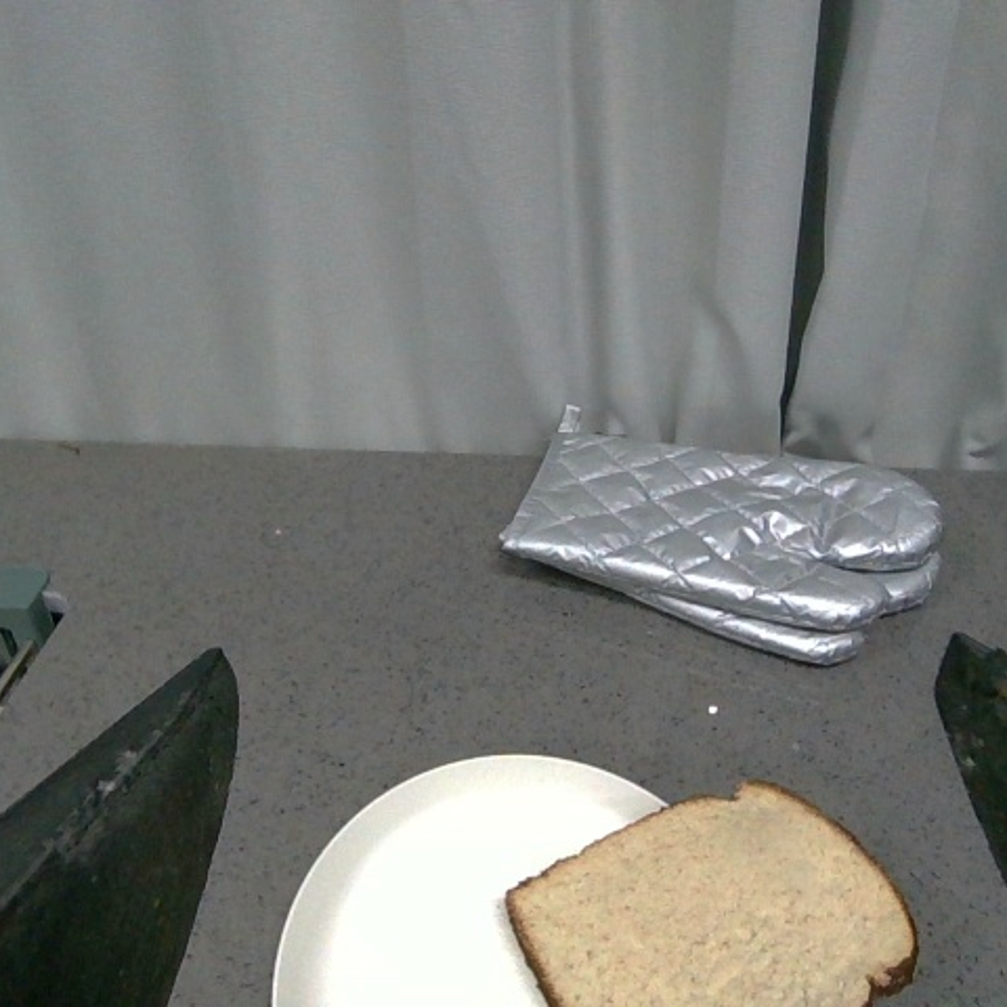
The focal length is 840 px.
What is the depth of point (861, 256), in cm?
55.0
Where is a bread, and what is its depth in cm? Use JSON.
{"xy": [710, 913], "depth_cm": 32.1}
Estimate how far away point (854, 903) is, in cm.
31.8
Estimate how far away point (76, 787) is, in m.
0.07
